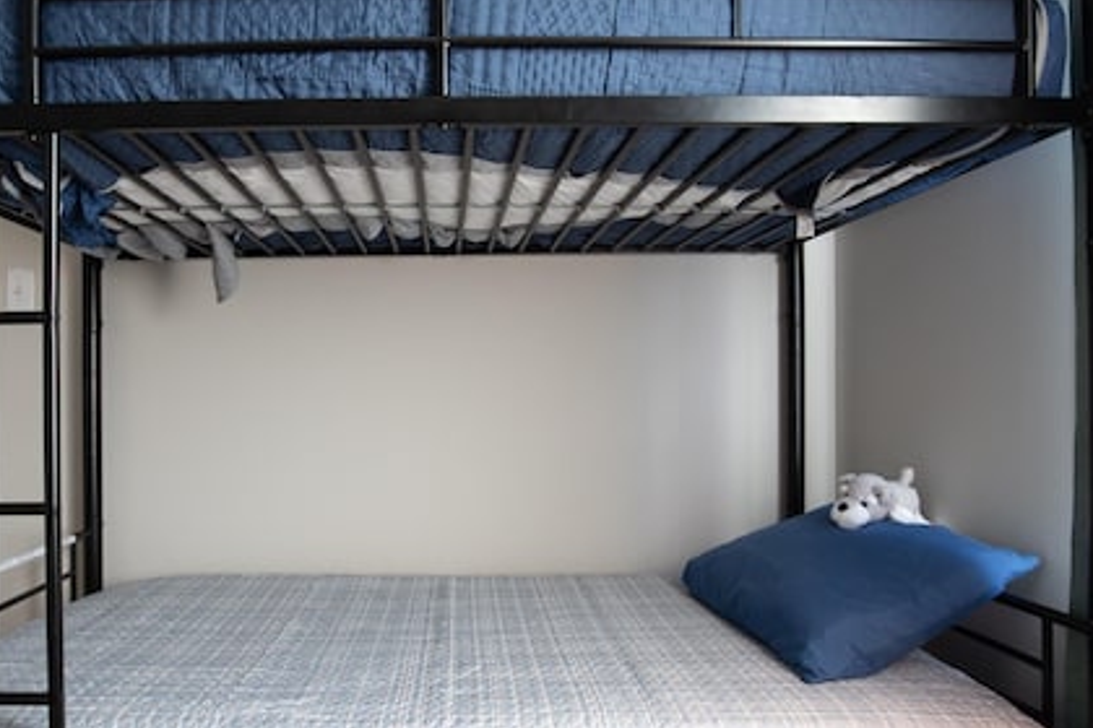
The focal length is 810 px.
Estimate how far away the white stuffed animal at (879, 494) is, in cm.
194.1
